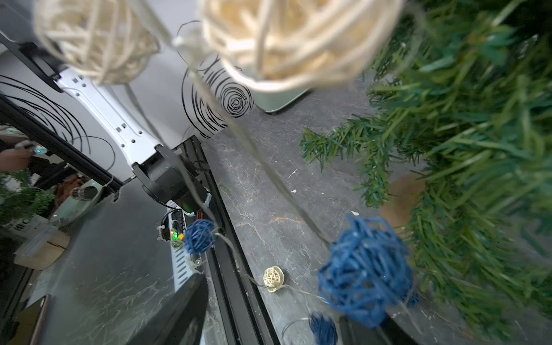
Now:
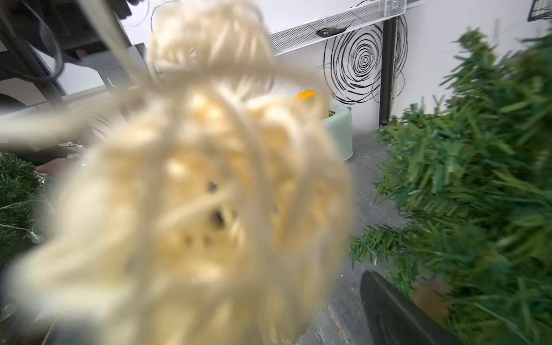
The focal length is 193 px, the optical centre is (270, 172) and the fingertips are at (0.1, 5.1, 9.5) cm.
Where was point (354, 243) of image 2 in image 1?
[320, 141]
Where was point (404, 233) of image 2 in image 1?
[376, 116]
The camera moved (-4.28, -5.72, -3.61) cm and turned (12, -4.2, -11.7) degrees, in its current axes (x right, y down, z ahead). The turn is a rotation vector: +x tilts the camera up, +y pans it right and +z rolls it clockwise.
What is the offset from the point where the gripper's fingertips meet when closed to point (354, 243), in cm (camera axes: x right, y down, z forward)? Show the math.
Same point in image 1: (320, 141)
Lens distortion: small, but non-square pixels can throw off triangulation
Depth ~ 23.7 cm
Right of the camera ~ 10.3 cm
Down from the camera ~ 8.2 cm
Offset = (right, down, depth) - fingertips = (10.3, 8.2, 23.7) - (0.1, 5.1, 9.5) = (10.2, 3.1, 14.2) cm
If I closed now, would that point be between the fingertips? no
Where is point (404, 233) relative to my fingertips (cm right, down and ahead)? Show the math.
Same point in image 1: (376, 116)
Lens distortion: small, but non-square pixels can throw off triangulation
Depth ~ 22.8 cm
Right of the camera ~ 15.9 cm
Down from the camera ~ 6.8 cm
Offset = (right, down, depth) - fingertips = (15.9, 6.8, 22.8) - (0.1, 5.1, 9.5) = (15.8, 1.7, 13.3) cm
If I closed now, would that point be between the fingertips? no
